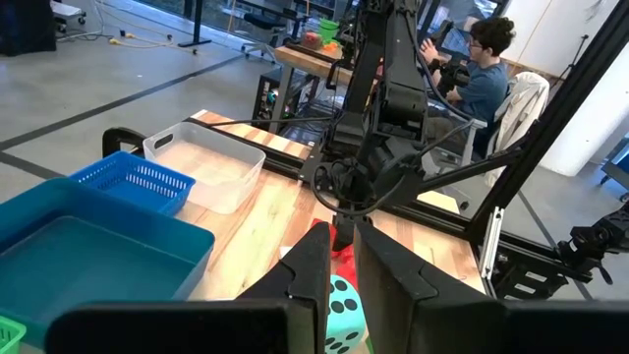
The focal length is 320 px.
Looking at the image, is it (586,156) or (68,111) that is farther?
(586,156)

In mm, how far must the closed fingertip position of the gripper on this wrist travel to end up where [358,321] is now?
312

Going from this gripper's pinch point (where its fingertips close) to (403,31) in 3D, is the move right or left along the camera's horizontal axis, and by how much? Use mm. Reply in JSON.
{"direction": "right", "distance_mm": 123}

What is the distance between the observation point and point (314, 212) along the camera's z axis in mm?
666

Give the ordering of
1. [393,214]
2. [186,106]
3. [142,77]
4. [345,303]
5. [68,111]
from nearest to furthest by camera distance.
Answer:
[345,303] → [393,214] → [68,111] → [186,106] → [142,77]

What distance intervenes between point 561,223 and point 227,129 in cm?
338.2

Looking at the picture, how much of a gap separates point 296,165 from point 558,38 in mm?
4209

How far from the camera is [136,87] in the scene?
294.6 centimetres

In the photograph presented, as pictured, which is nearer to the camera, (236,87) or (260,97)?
(260,97)

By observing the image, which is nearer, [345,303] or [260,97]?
[345,303]

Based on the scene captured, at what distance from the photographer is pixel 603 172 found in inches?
170.94

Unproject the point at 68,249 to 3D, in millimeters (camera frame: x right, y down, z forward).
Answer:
(-344, 96, 436)

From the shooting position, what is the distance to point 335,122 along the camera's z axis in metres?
0.668

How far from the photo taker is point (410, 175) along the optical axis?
0.404 meters

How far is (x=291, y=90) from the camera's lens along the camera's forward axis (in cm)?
217.4

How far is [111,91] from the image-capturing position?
272.2 centimetres

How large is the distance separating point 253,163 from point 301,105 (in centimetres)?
229.7

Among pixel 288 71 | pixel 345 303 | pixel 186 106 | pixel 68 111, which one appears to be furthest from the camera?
pixel 186 106

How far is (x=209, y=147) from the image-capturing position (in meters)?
0.729

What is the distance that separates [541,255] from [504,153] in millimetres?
294

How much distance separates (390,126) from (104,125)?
248.1 centimetres

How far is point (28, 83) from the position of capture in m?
2.468

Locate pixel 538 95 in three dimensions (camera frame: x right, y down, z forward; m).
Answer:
(1.333, -0.506, 1.894)

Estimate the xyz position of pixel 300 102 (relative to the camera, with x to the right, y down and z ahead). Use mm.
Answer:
(-150, -711, 2934)

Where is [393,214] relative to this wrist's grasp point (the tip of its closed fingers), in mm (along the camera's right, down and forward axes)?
(170, 62, 634)

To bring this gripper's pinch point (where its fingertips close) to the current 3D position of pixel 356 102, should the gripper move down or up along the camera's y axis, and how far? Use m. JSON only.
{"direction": "up", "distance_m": 0.177}

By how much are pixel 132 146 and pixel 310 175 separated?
0.384 meters
